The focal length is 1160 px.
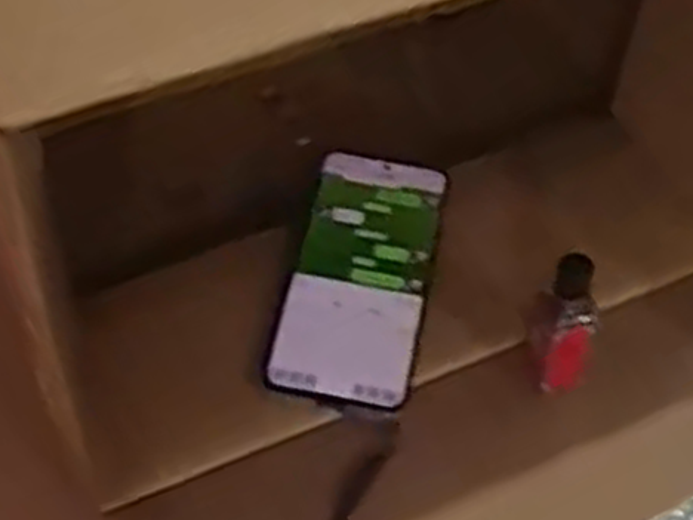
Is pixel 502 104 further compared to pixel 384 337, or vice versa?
pixel 502 104

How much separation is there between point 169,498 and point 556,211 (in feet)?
0.850

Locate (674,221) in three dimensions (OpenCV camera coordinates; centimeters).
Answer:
(18.0, -2.1, 63.8)

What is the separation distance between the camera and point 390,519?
1.868 feet

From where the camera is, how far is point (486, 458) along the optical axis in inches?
23.34

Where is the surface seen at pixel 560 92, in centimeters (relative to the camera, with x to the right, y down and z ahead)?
(13.4, -10.4, 72.8)

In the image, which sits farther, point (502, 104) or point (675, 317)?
point (502, 104)

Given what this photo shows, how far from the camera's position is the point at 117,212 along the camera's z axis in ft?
2.313

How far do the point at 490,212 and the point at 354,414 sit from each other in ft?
0.464

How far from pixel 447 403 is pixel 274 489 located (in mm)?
101

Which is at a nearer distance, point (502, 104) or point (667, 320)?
point (667, 320)

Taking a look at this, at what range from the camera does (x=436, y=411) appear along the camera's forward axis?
1.976ft

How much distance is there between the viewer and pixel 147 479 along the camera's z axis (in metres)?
0.573

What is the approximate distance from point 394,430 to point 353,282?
0.281 ft

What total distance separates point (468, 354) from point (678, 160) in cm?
15.3

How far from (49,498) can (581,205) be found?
32.0 centimetres

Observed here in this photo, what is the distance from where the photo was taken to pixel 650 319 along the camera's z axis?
0.640 metres

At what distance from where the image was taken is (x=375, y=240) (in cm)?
63.8

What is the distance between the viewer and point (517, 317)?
0.634 meters

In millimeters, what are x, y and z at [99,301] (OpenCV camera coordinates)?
(-133, 22, 628)

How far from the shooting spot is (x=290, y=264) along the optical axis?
634 mm
